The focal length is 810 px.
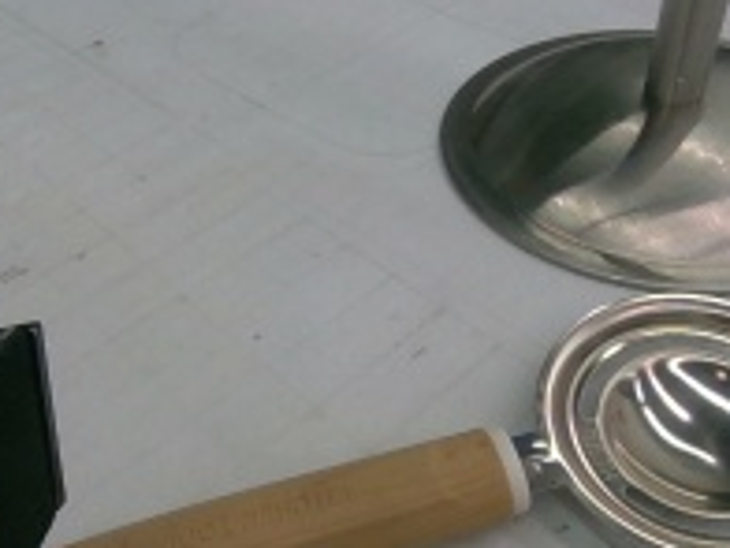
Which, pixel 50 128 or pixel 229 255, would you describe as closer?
pixel 229 255

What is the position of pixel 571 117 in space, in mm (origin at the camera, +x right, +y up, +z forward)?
(69, 52, 277)

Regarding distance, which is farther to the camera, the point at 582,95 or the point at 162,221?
the point at 582,95

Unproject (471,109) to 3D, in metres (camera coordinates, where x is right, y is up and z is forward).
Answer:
(0.037, 0.057, 0.290)

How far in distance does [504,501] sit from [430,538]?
1.7 centimetres

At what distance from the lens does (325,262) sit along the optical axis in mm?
240

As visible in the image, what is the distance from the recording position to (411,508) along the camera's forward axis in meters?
0.159

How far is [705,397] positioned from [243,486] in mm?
111

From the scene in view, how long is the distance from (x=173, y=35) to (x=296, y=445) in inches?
8.87

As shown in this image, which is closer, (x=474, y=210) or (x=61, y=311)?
(x=61, y=311)

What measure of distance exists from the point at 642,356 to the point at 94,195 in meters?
0.179

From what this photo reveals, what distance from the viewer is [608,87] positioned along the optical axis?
0.936ft

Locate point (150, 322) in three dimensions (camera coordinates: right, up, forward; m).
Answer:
(-0.060, -0.014, 0.225)

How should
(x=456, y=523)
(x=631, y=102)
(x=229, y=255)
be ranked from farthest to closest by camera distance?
(x=631, y=102), (x=229, y=255), (x=456, y=523)

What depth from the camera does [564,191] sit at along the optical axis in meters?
0.252

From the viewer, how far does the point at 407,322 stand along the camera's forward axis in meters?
0.222

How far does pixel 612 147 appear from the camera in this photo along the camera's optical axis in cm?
26.2

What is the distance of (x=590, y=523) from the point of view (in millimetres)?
175

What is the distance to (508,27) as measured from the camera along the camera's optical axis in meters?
0.339

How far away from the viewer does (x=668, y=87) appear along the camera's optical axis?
0.861ft

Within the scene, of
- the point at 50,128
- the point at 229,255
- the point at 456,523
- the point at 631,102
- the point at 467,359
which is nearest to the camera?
the point at 456,523

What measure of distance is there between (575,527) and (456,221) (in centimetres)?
10.7
